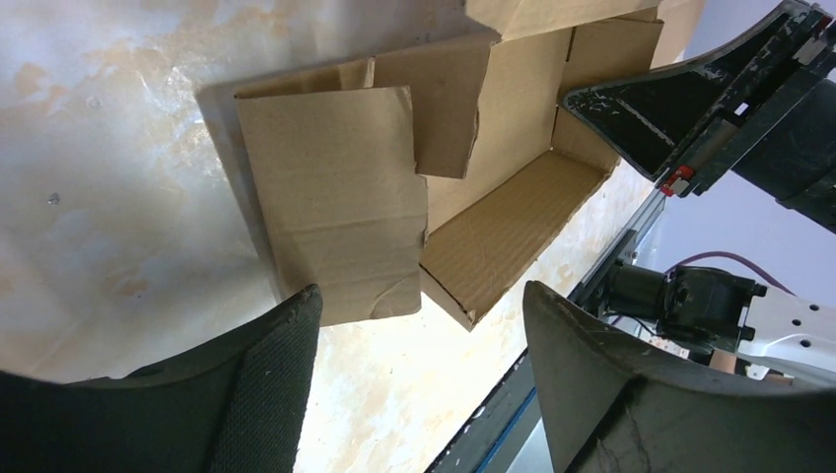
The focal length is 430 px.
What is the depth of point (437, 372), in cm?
26.5
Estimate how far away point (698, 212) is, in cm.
73.2
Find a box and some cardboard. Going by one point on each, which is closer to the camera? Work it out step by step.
Box: pixel (515, 163), depth ~ 26.6 cm
Cardboard: pixel (340, 187), depth ~ 13.0 cm
Comparison: 13.0 < 26.6
Closer: cardboard
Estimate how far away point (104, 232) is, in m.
0.107
